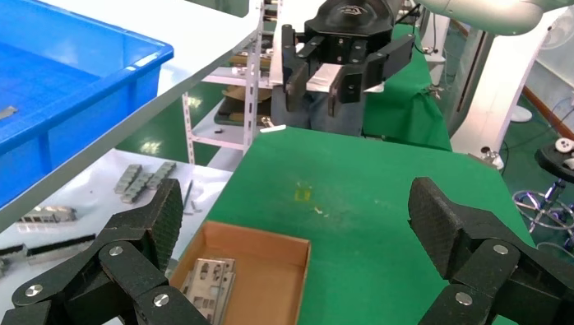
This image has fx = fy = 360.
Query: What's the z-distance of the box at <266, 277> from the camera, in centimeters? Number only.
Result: 55.7
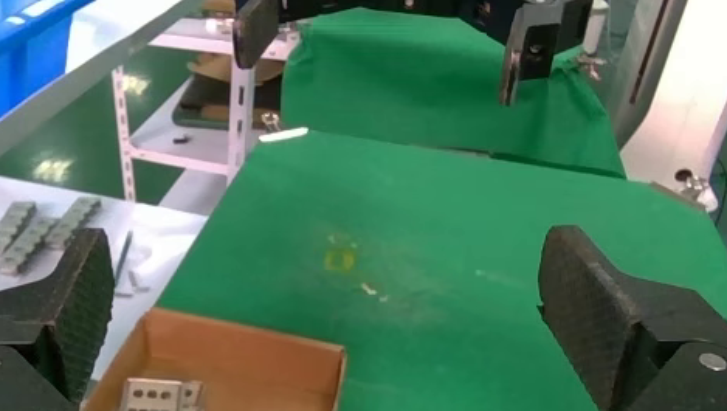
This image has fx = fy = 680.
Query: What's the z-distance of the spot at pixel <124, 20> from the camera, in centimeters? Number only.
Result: 52.3
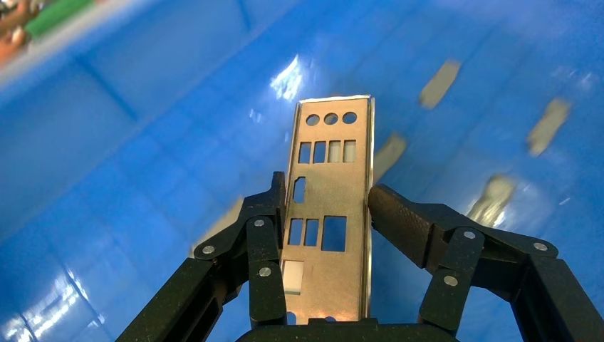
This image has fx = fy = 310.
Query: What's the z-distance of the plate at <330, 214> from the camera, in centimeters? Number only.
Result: 15.7
